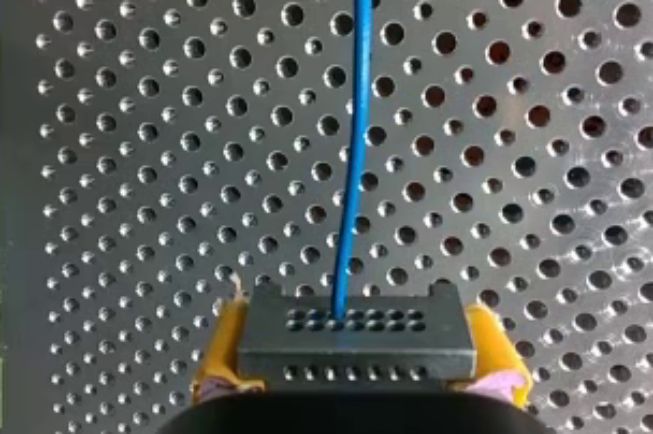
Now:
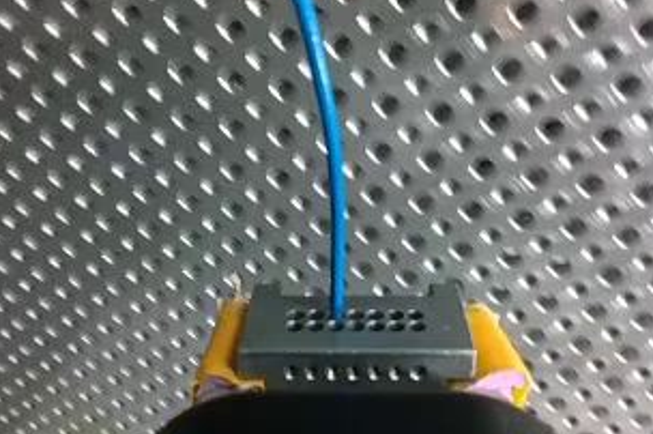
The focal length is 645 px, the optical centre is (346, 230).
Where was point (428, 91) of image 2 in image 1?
[550, 382]
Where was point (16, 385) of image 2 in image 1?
out of view
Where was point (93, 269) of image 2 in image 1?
out of view
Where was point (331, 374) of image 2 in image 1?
moved
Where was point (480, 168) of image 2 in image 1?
out of view
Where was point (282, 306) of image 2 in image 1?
on the gripper
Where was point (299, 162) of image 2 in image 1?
hidden
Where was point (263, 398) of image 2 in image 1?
on the gripper
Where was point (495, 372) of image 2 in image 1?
on the gripper
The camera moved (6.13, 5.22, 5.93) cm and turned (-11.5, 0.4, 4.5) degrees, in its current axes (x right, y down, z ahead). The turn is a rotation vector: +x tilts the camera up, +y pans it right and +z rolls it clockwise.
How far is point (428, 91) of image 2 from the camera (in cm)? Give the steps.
Same point in image 1: (550, 382)
Lens distortion: small
Without the rotation = (550, 382) rotated by (11.5, -0.4, -4.5) degrees = (546, 234)
Parallax in y = 234 - 91 = 143 px
Pixels from centre = 234 - 230 = 4 px
Depth = (focal length * move down - pixels from centre * move ahead) / parallax = (645 * 5.22 - 4 * 5.93) / 143 = (3366.9 - 23.72) / 143 = 3343.18 / 143 = 23.4 cm
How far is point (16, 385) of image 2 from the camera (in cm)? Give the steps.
Same point in image 1: out of view, so can't triangulate
Estimated depth ≈ 38.5 cm
